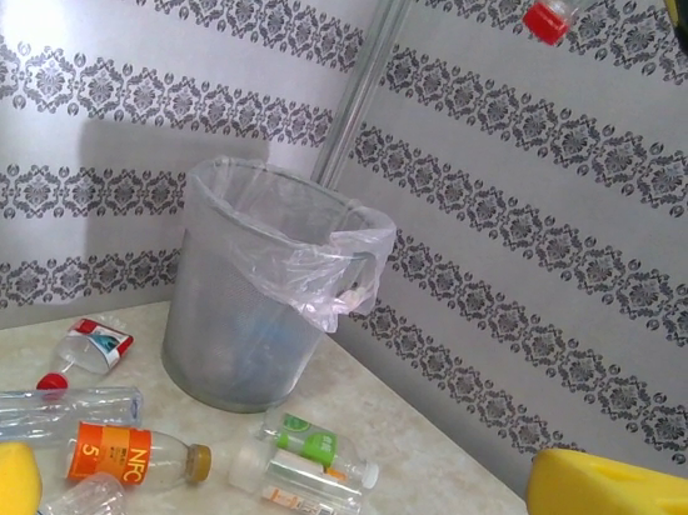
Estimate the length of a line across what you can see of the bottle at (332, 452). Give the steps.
True size ≈ 16.1 cm
Edges: (264, 418), (377, 476)
Size in the image = sqrt((377 - 264)^2 + (476 - 418)^2) = 127 px
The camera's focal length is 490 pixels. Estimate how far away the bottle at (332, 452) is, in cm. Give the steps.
Distance from the camera = focal length * true size / size in the image = 490 * 16.1 / 127 = 62.1 cm
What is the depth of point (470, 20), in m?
0.736
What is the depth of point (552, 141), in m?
0.685
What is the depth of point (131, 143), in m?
0.648
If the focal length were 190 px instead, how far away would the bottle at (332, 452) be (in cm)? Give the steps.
Distance from the camera = focal length * true size / size in the image = 190 * 16.1 / 127 = 24.1 cm
